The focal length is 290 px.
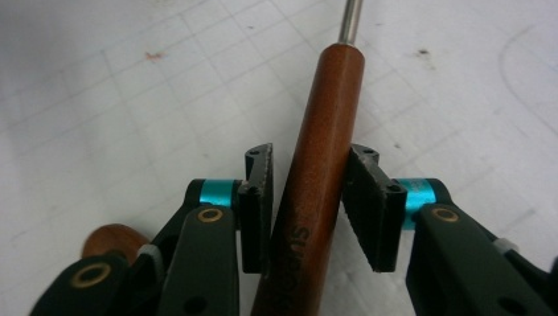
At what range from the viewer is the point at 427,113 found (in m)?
0.13

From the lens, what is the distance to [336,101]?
8.6cm

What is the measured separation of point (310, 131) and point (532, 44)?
12.8 centimetres

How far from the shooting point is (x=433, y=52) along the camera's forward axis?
0.451ft

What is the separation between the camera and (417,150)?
12.0cm

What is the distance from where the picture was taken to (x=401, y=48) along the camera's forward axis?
0.460 feet

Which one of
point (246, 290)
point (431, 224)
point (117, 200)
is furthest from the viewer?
point (117, 200)

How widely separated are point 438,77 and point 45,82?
0.20m

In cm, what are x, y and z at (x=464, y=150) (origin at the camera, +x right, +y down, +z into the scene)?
(7.7, -0.3, 11.8)

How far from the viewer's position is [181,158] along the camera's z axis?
129 millimetres

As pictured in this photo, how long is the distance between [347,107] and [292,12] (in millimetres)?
96

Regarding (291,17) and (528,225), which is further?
(291,17)

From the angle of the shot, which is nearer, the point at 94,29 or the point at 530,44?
the point at 530,44

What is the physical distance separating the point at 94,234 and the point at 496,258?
0.405 feet

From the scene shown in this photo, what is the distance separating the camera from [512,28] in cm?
13.8

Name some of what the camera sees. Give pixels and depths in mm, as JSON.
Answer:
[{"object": "brown wooden handle", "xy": [323, 151], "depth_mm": 81}]

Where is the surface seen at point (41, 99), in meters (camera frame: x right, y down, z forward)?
(-0.126, -0.031, 0.151)

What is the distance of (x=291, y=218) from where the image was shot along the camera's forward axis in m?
0.08
